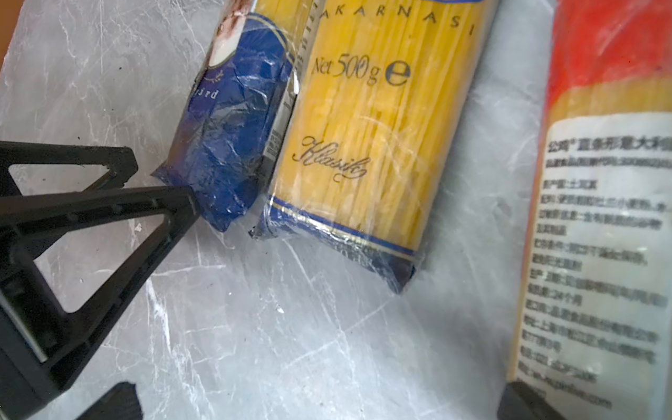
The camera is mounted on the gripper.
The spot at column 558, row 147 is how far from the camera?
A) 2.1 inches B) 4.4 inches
B
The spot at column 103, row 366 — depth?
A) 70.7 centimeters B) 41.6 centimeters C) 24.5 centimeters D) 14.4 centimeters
C
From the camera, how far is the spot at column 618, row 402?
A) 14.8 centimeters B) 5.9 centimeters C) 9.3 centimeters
C
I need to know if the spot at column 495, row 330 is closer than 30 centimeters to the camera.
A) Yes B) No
A
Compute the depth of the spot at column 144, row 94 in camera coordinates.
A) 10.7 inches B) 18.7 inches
A
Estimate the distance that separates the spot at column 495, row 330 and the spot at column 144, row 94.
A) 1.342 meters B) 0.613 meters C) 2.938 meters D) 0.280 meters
D
